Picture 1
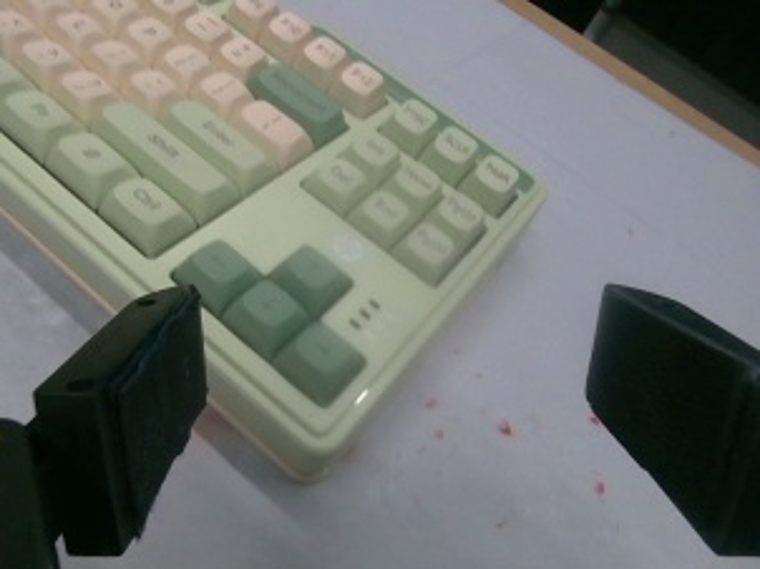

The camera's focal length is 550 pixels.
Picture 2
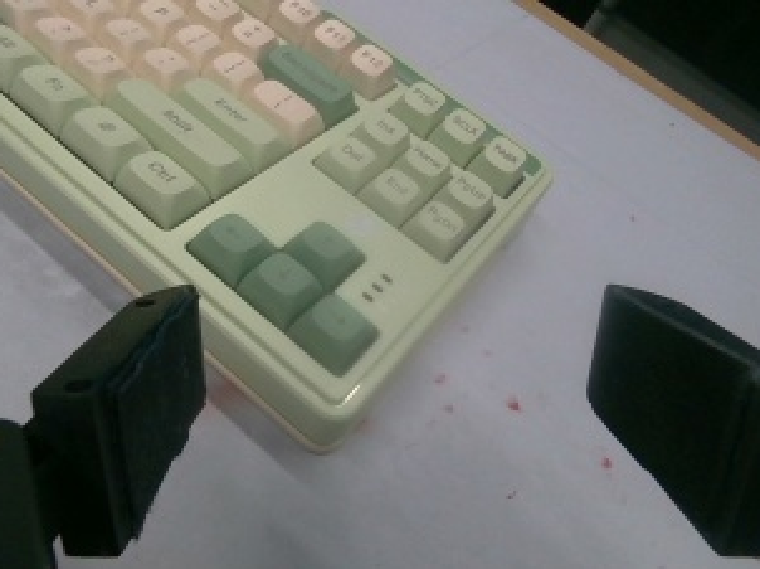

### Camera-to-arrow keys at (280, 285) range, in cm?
14.7 cm

